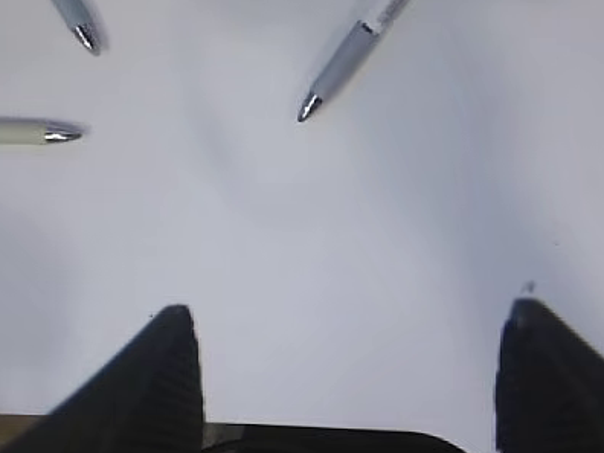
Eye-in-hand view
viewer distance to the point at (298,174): 37 cm
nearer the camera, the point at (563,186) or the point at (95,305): The point at (563,186)
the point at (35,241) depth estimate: 42 cm
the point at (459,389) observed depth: 36 cm
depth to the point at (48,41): 39 cm
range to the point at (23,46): 40 cm
